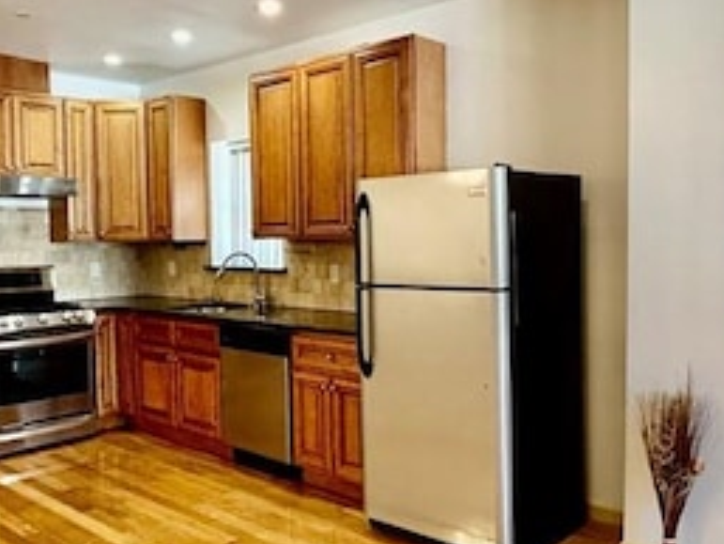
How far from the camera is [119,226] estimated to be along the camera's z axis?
5.51 m

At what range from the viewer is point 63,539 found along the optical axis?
11.1ft

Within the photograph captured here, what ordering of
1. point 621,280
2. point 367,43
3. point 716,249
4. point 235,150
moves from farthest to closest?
point 235,150 → point 367,43 → point 621,280 → point 716,249

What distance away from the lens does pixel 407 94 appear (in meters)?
3.98

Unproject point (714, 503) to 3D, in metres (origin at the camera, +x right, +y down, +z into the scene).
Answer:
(1.36, 0.91, 3.05)

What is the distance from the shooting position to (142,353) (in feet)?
16.8

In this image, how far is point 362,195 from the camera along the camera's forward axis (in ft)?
11.6

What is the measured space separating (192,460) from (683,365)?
2.95 metres

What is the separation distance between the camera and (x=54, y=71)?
5529 millimetres

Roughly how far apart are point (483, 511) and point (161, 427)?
263 centimetres

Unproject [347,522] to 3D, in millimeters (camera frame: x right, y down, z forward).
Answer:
(-90, 1247, 3724)

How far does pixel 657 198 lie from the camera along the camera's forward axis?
124 inches

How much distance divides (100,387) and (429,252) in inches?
117

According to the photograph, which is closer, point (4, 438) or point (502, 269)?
point (502, 269)

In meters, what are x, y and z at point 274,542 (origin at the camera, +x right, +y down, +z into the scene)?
(-0.42, 1.25, 3.44)

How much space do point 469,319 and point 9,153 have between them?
3.51 m

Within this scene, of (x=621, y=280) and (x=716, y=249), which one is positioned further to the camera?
(x=621, y=280)

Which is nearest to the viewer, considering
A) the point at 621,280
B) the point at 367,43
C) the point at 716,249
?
the point at 716,249

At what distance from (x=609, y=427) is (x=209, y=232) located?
3.20 meters

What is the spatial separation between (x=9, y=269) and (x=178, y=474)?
6.97 feet

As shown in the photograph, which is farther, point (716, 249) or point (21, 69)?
point (21, 69)

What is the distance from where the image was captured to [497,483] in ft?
10.4

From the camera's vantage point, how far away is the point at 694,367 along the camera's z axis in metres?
3.09
